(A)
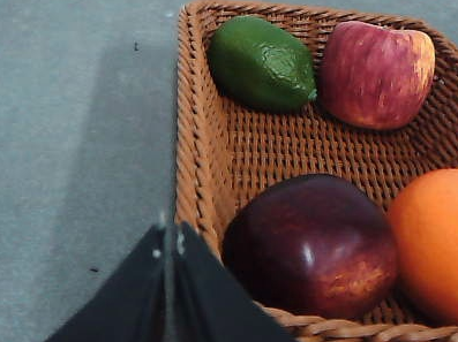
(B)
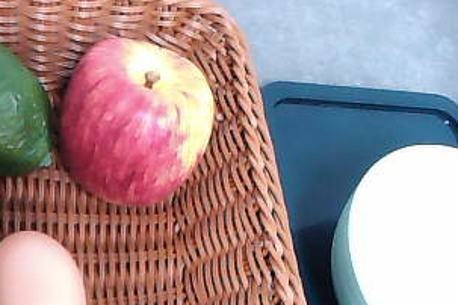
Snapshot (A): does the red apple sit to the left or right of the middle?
right

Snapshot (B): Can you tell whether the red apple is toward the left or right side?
left

